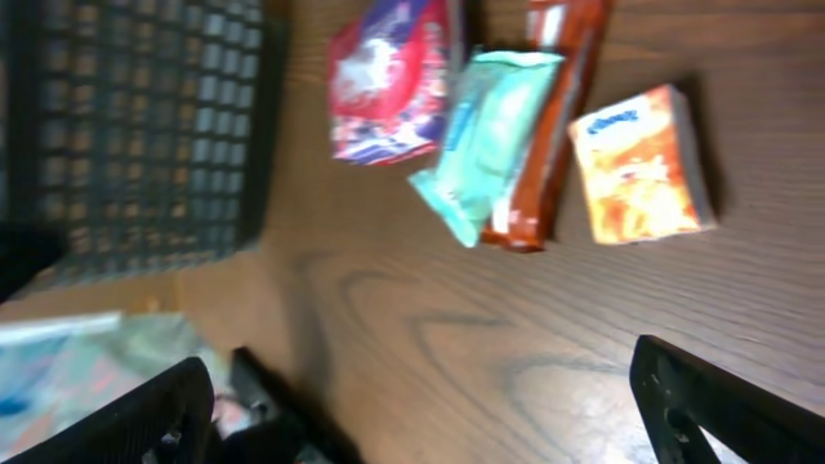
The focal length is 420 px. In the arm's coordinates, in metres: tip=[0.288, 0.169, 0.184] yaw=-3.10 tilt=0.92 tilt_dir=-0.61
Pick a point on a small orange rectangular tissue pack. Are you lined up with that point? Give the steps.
Small orange rectangular tissue pack: pixel (634, 142)
Where the gripper would land if lowered straight down: (667, 314)
Offset right in the picture ≈ -0.001 m
Offset up in the picture ≈ 0.089 m
Picture right, in the arm's axes = (cos(yaw), sin(yaw)) = (cos(-3.10), sin(-3.10)) = (-0.999, -0.042)
Picture up, in the arm's axes = (-sin(yaw), cos(yaw)) = (0.042, -0.999)
Move = offset right × picture right + offset up × picture up = -0.001 × (-0.999, -0.042) + 0.089 × (0.042, -0.999) = (0.005, -0.089) m
Target = tip + move = (0.288, 0.169) + (0.005, -0.089) = (0.293, 0.080) m
Length of the move = √(0.005² + (-0.089)²) = 0.089 m
Lined up (within 0.02 m)? 0.089 ≥ 0.02, so no
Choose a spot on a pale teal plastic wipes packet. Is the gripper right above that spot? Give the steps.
Pale teal plastic wipes packet: pixel (505, 83)
Where the gripper would land if lowered straight down: (667, 314)
Offset right in the picture ≈ -0.067 m
Offset up in the picture ≈ 0.137 m
Picture right, in the arm's axes = (cos(yaw), sin(yaw)) = (cos(-3.10), sin(-3.10)) = (-0.999, -0.042)
Picture up, in the arm's axes = (-sin(yaw), cos(yaw)) = (0.042, -0.999)
Move = offset right × picture right + offset up × picture up = -0.067 × (-0.999, -0.042) + 0.137 × (0.042, -0.999) = (0.073, -0.134) m
Target = tip + move = (0.288, 0.169) + (0.073, -0.134) = (0.361, 0.035) m
Length of the move = √(0.073² + (-0.134)²) = 0.153 m
Lined up (within 0.02 m)? 0.153 ≥ 0.02, so no
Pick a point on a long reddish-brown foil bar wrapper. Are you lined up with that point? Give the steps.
Long reddish-brown foil bar wrapper: pixel (534, 201)
Where the gripper would land if lowered straight down: (667, 314)
Offset right in the picture ≈ -0.064 m
Offset up in the picture ≈ 0.067 m
Picture right, in the arm's axes = (cos(yaw), sin(yaw)) = (cos(-3.10), sin(-3.10)) = (-0.999, -0.042)
Picture up, in the arm's axes = (-sin(yaw), cos(yaw)) = (0.042, -0.999)
Move = offset right × picture right + offset up × picture up = -0.064 × (-0.999, -0.042) + 0.067 × (0.042, -0.999) = (0.067, -0.064) m
Target = tip + move = (0.288, 0.169) + (0.067, -0.064) = (0.355, 0.105) m
Length of the move = √(0.067² + (-0.064)²) = 0.093 m
Lined up (within 0.02 m)? 0.093 ≥ 0.02, so no
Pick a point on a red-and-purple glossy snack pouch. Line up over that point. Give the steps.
Red-and-purple glossy snack pouch: pixel (391, 50)
Where the gripper would land if lowered straight down: (667, 314)
Offset right in the picture ≈ -0.150 m
Offset up in the picture ≈ 0.180 m
Picture right, in the arm's axes = (cos(yaw), sin(yaw)) = (cos(-3.10), sin(-3.10)) = (-0.999, -0.042)
Picture up, in the arm's axes = (-sin(yaw), cos(yaw)) = (0.042, -0.999)
Move = offset right × picture right + offset up × picture up = -0.150 × (-0.999, -0.042) + 0.180 × (0.042, -0.999) = (0.157, -0.174) m
Target = tip + move = (0.288, 0.169) + (0.157, -0.174) = (0.445, -0.005) m
Length of the move = √(0.157² + (-0.174)²) = 0.234 m
Lined up to begin with (within 0.02 m)? 0.234 ≥ 0.02, so no
